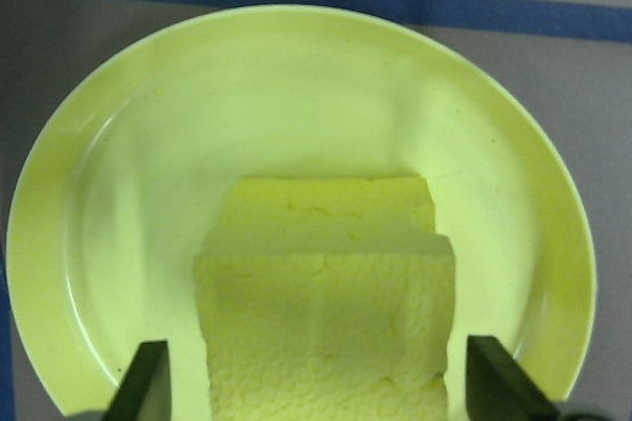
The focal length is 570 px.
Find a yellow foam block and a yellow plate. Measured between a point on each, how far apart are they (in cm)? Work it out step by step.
Yellow foam block: at (329, 313), depth: about 14.8 cm
Yellow plate: at (123, 215), depth: about 21.0 cm
Gap in the image plane: about 7.3 cm
Depth gap = 21.0 - 14.8 = 6.2 cm
Distance = sqrt(gap in the image plane^2 + depth gap^2) = sqrt(7.3^2 + 6.2^2) = 9.6 cm
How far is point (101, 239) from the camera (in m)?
0.21
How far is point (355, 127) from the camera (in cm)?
19.2
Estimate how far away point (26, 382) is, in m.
0.24
